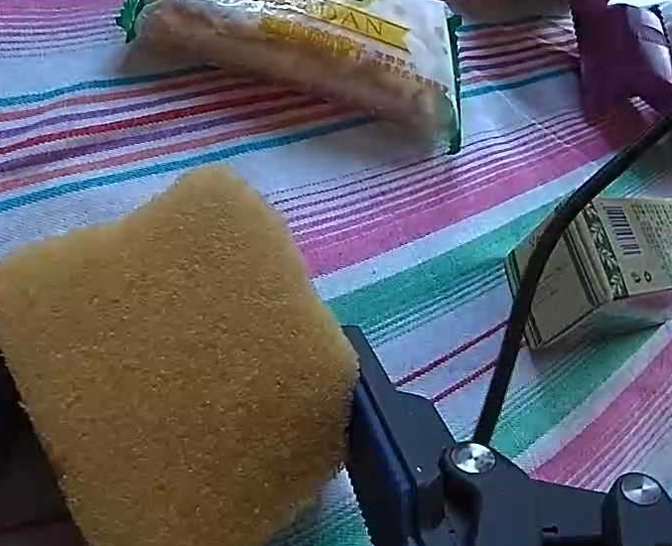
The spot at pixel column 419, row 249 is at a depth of 16.6 centimeters.
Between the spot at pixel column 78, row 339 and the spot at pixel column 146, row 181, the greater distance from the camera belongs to the spot at pixel column 146, row 181.
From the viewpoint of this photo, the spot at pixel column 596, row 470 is 15.5 centimeters away.
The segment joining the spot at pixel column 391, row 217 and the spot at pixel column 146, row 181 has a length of 6.7 centimeters.
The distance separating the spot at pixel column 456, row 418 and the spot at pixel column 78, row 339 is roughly 9.5 centimeters.
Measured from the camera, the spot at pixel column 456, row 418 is 14.7 centimeters away.
